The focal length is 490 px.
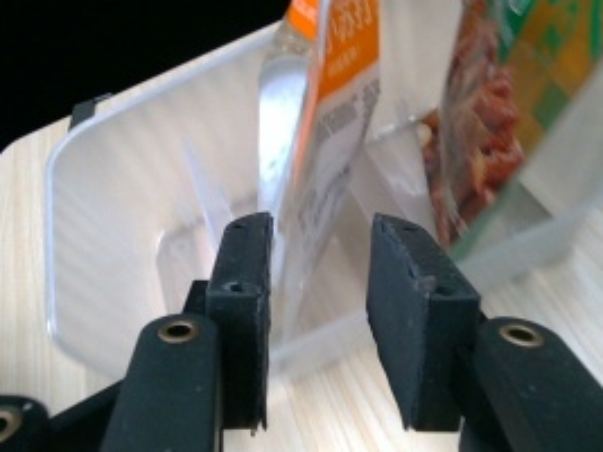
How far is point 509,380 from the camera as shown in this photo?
0.203ft

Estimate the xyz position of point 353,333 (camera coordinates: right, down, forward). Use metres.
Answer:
(0.022, 0.046, 0.212)

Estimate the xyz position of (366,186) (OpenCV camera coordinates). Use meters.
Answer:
(0.039, -0.024, 0.299)

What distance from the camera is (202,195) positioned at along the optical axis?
11.57 inches

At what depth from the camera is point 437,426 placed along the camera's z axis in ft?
0.265

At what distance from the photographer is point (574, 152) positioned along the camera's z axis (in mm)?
228

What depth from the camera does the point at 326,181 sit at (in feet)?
0.625

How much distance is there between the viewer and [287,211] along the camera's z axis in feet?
0.578

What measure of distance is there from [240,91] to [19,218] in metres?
0.221

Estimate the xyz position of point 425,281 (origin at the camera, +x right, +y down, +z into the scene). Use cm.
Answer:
(1.9, 0.9, 7.8)

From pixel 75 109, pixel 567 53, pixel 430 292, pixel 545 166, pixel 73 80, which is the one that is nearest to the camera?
pixel 430 292

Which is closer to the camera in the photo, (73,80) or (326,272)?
(326,272)

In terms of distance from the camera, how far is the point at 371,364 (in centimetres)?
23.6

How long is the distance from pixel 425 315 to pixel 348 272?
0.640ft

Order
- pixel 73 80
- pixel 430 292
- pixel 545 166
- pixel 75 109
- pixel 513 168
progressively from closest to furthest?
pixel 430 292, pixel 513 168, pixel 545 166, pixel 75 109, pixel 73 80

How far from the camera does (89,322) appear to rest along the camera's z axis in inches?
8.05

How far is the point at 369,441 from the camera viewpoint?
0.217 meters

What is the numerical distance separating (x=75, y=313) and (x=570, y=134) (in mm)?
231

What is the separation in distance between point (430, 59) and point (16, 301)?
1.004 feet

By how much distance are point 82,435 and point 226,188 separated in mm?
250

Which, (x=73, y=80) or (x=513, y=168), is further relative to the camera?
(x=73, y=80)

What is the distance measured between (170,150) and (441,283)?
22.6 cm

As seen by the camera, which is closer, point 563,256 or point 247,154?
point 563,256
